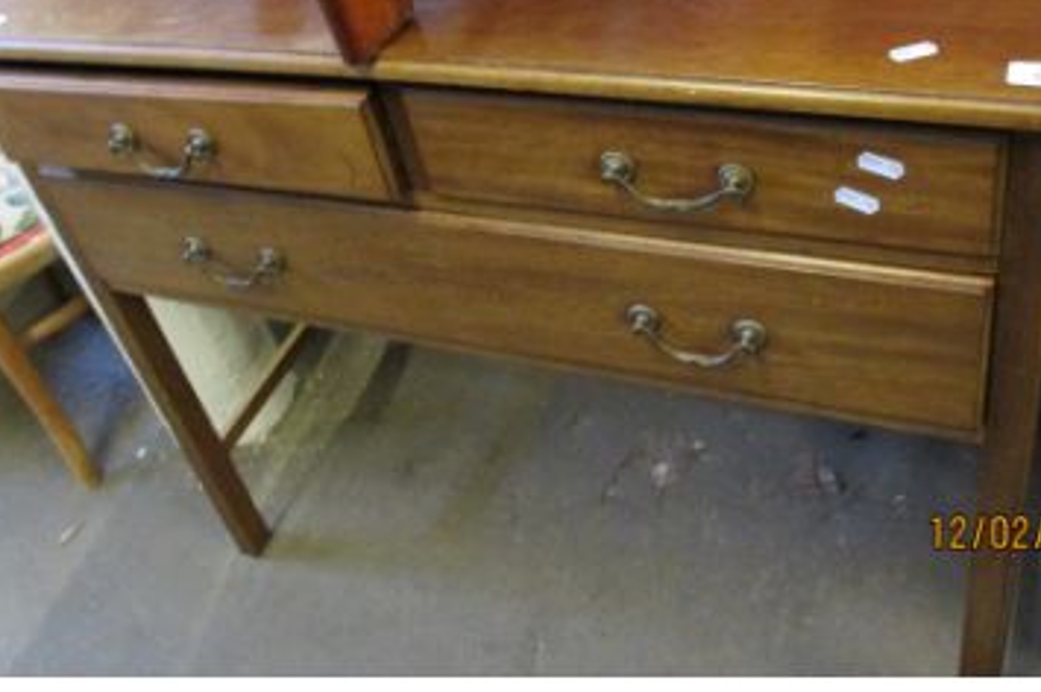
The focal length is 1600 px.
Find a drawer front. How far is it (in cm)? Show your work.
Pixel: (561, 294)
Endpoints: (51, 206), (983, 356)
Span in the image = √((983 - 51)² + (356 - 206)²) = 944 px
True span ≈ 83.9 cm
Depth = focal length × true span / span in the image = 1600 × 83.9 / 944 = 142.2 cm
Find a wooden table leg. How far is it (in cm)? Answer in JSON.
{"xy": [1016, 376], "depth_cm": 128.4}
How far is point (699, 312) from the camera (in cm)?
136.4
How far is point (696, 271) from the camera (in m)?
1.33
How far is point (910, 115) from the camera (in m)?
1.14
